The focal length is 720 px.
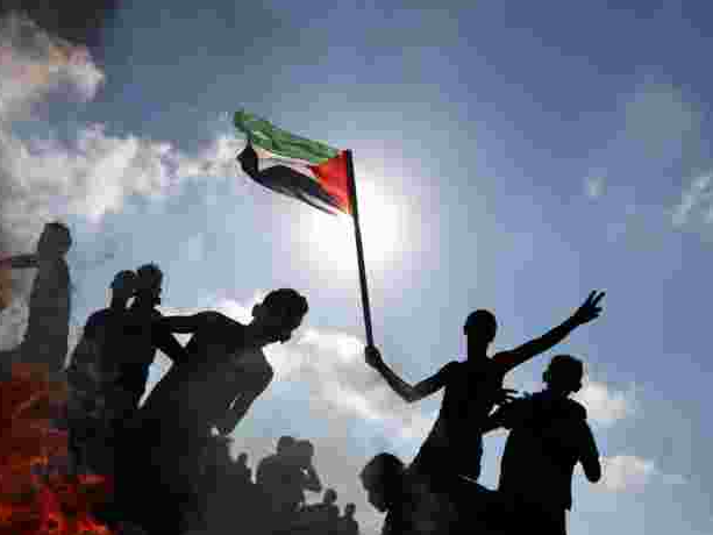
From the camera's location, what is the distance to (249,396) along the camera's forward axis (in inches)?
249

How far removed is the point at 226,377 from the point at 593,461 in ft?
9.98

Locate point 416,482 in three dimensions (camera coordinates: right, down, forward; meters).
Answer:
(0.44, 1.62, 5.48)

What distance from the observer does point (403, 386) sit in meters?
6.89

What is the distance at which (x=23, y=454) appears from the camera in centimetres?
422

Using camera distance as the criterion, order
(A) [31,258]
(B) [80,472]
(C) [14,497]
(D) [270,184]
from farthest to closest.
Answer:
(D) [270,184] > (A) [31,258] > (B) [80,472] > (C) [14,497]

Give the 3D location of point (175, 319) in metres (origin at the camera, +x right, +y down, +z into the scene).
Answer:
(-1.59, 0.45, 6.17)

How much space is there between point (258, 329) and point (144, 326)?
99 centimetres

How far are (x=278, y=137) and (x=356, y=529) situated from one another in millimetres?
8334

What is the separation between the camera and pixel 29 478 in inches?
163

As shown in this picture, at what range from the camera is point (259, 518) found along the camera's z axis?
11256mm

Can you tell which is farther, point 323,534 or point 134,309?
point 323,534

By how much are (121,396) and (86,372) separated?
48 centimetres

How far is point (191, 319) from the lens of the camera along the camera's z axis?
6.15 metres

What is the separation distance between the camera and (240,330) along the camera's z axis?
6.16 m

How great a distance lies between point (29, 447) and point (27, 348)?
4.12 metres

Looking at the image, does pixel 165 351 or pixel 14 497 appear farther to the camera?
pixel 165 351

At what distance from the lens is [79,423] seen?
217 inches

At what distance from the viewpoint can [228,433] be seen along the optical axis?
6.22 meters

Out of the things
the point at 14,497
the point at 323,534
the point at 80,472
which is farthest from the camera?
the point at 323,534

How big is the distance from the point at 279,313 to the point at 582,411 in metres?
2.63

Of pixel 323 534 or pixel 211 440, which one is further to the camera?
pixel 323 534

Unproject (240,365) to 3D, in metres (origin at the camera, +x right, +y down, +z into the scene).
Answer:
(-1.02, 0.85, 6.17)
